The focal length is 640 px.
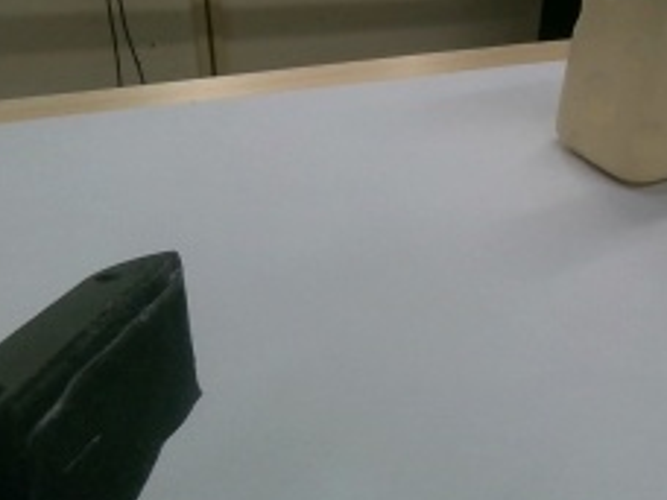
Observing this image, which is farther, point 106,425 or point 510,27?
point 510,27

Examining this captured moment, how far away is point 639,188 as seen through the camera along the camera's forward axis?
35.0 cm

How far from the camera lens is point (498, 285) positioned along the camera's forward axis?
0.916ft

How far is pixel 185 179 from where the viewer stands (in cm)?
35.2

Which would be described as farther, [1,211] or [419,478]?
[1,211]

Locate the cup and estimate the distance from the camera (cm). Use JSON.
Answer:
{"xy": [656, 83], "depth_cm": 30.9}

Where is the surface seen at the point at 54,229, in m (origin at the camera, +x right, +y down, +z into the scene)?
(-0.128, -0.010, 0.314)

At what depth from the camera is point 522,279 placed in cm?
28.1

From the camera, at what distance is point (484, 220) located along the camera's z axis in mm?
322

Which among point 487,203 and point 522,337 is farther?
point 487,203

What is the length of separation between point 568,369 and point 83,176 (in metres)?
0.264

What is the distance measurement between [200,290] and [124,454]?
0.668 ft

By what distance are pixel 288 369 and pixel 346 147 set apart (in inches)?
7.19

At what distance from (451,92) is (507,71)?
76mm

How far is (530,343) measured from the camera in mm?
249

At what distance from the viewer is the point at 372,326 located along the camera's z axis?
25.8cm

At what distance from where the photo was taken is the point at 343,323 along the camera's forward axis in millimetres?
260

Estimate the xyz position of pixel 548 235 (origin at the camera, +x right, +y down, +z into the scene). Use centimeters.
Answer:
(10.9, -0.7, 31.1)
